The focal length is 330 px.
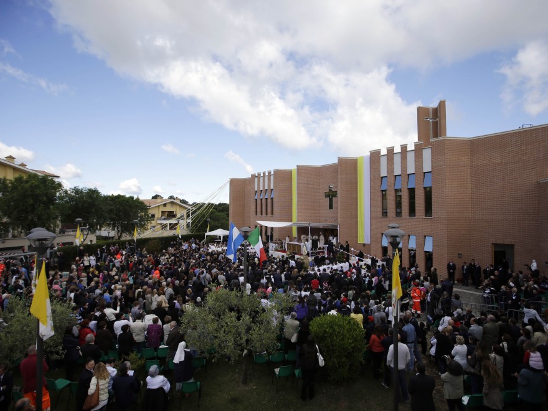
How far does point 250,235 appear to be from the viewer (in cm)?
1479

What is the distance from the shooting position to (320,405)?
749 centimetres

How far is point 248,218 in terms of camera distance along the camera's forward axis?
44.1m

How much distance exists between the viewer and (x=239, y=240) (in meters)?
14.8

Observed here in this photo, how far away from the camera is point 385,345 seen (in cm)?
804

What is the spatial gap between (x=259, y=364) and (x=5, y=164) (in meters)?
43.9

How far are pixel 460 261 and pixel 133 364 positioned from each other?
19059 mm

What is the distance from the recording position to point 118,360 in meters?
8.40

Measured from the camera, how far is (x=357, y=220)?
93.0 feet

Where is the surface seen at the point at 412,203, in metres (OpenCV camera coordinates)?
(9.50, -0.14, 22.73)

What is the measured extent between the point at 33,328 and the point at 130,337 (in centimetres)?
214

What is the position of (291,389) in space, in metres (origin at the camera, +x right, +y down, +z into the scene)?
(0.43, 4.46, 8.04)

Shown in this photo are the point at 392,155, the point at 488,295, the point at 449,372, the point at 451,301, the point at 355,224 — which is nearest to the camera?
the point at 449,372

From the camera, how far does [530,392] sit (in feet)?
20.5

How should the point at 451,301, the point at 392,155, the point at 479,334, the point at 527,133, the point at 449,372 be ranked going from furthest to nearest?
the point at 392,155 → the point at 527,133 → the point at 451,301 → the point at 479,334 → the point at 449,372

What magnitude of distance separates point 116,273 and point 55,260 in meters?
9.53

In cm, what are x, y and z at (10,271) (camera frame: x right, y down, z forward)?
(-1390, 348, 1758)

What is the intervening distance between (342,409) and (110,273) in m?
12.6

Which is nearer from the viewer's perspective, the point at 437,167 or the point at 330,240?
the point at 437,167

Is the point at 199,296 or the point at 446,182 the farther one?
the point at 446,182

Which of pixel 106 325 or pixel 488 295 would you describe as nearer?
pixel 106 325

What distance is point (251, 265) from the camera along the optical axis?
62.3ft

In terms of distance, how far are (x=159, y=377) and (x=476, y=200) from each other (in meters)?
19.9
